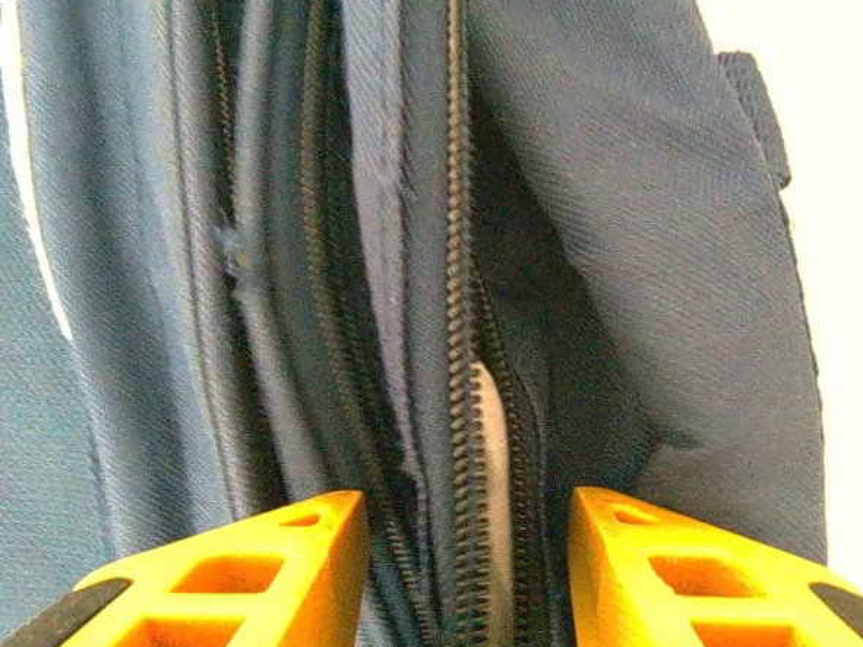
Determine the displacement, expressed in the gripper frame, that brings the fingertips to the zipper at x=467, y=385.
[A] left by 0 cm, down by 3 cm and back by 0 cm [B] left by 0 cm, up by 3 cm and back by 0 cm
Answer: B
